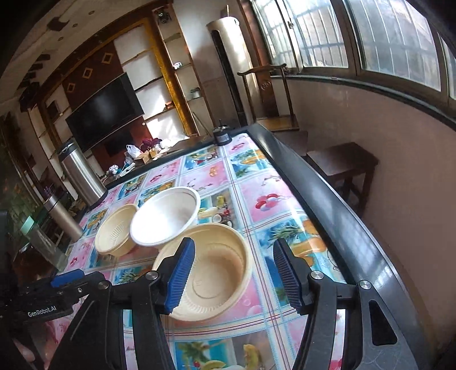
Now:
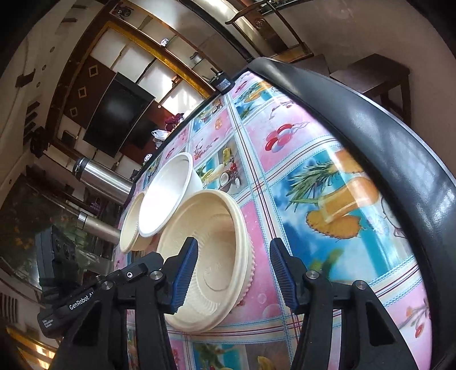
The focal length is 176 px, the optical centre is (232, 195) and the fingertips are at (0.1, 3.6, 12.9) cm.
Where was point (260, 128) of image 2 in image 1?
[253, 190]
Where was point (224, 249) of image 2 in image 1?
[215, 269]
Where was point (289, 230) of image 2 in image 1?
[269, 261]
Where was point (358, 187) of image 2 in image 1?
[314, 242]
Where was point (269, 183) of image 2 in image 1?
[256, 230]
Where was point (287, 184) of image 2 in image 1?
[269, 233]
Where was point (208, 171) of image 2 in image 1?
[200, 208]
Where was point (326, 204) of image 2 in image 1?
[294, 248]
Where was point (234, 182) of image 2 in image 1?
[226, 223]
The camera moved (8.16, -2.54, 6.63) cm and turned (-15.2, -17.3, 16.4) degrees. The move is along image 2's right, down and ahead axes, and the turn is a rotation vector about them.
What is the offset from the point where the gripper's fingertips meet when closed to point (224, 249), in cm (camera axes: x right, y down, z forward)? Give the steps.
Match in image 1: (215, 269)
Lens distortion: small
Without the rotation = (215, 269) rotated by (15.2, 17.3, -16.4) degrees = (282, 214)
Parallax in x = 282 - 224 = 58 px
Pixels from centre = 282 - 232 = 50 px
Depth = (focal length * move right - pixels from centre * move ahead) / parallax = (176 * 8.16 - 50 * 6.63) / 58 = (1436.16 - 331.5) / 58 = 1104.66 / 58 = 19.0 cm
Right of the camera ~ -0.9 cm
Down from the camera ~ 6.1 cm
From the fingertips = (right, down, depth) - fingertips = (-0.9, 6.1, 19.0) - (0.1, 3.6, 12.9) = (-1.0, 2.5, 6.1) cm
Would closing now pinch that exact spot? no
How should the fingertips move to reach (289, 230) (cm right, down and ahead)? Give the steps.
Match in image 1: (269, 261)
Lens distortion: small
Without the rotation = (269, 261) rotated by (15.2, 17.3, -16.4) degrees = (338, 195)
Parallax in x = 338 - 289 = 49 px
Pixels from centre = 338 - 232 = 106 px
Depth = (focal length * move right - pixels from centre * move ahead) / parallax = (176 * 8.16 - 106 * 6.63) / 49 = (1436.16 - 702.78) / 49 = 733.38 / 49 = 15.0 cm
Right of the camera ~ 5.1 cm
Down from the camera ~ 3.1 cm
From the fingertips = (right, down, depth) - fingertips = (5.1, 3.1, 15.0) - (0.1, 3.6, 12.9) = (5.0, -0.5, 2.1) cm
Would closing now pinch that exact spot? no
